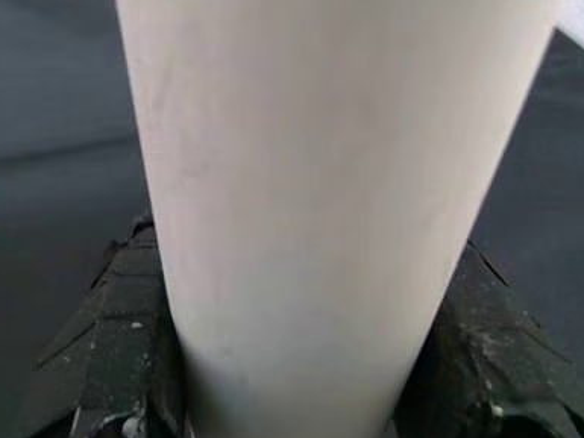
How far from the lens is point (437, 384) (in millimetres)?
72

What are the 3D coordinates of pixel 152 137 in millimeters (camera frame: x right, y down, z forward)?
(-13, -7, 54)

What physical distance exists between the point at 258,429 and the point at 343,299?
0.02m

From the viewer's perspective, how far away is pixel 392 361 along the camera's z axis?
6.9 cm

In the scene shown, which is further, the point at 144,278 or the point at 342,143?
the point at 144,278

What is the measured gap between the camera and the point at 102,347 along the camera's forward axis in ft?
0.21

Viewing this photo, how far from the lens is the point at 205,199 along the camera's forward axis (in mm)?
54

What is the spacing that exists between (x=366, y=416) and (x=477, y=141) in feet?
0.12

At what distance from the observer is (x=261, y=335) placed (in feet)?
0.20

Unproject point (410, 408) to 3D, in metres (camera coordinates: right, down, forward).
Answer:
(0.014, 0.022, 0.078)

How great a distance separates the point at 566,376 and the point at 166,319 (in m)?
0.04

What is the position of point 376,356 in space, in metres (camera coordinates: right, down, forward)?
(0.009, 0.014, 0.066)

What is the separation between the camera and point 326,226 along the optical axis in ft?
0.17

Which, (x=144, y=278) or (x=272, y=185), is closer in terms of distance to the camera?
(x=272, y=185)

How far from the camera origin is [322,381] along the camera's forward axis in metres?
0.07

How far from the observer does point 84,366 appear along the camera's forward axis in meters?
0.06

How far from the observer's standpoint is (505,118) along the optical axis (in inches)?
2.19

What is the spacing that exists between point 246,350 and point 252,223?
1.7 cm

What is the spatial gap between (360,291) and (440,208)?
10 millimetres

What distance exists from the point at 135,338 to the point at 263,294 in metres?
0.02
